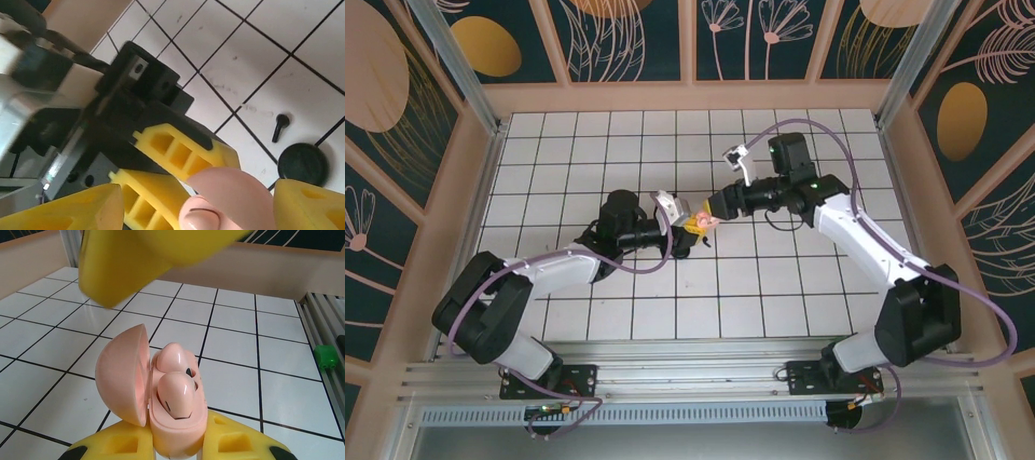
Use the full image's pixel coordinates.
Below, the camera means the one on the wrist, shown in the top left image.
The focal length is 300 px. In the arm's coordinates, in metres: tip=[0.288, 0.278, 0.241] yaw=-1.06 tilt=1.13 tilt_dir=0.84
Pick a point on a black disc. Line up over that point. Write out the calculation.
Black disc: at (302, 164)
Where the gripper would land: (230, 207)
Offset right in the picture ≈ -0.019 m, ignoring height (the point only appears right of the landing spot because of the viewpoint)
Offset up in the picture ≈ 0.068 m
Picture right, in the arm's axes = (cos(yaw), sin(yaw)) = (cos(-1.06), sin(-1.06)) = (0.489, -0.872)
Picture up, in the arm's axes = (-sin(yaw), cos(yaw)) = (0.872, 0.489)
Move = offset right × picture right + offset up × picture up = -0.019 × (0.489, -0.872) + 0.068 × (0.872, 0.489) = (0.050, 0.050) m
Goal = tip + move = (0.288, 0.278) + (0.050, 0.050) = (0.338, 0.328) m
Length of the move = √(0.050² + 0.050²) = 0.071 m
Lined up to begin with (within 0.02 m)? 0.071 ≥ 0.02, so no
